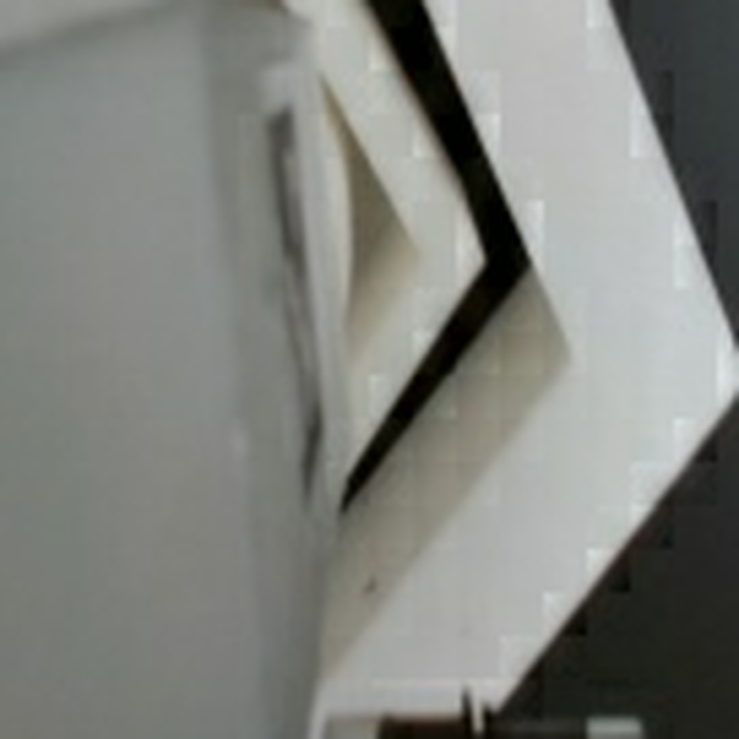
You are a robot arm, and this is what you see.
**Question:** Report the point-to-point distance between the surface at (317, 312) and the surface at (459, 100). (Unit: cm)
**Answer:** approximately 5.9cm

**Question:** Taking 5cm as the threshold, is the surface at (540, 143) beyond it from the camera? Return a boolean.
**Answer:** true

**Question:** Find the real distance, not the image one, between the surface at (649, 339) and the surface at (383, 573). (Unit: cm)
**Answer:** approximately 4.5cm

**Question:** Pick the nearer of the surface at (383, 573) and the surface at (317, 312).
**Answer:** the surface at (317, 312)

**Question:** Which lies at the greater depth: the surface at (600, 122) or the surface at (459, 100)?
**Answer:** the surface at (459, 100)

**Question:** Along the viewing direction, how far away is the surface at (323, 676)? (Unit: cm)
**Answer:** approximately 13.4cm

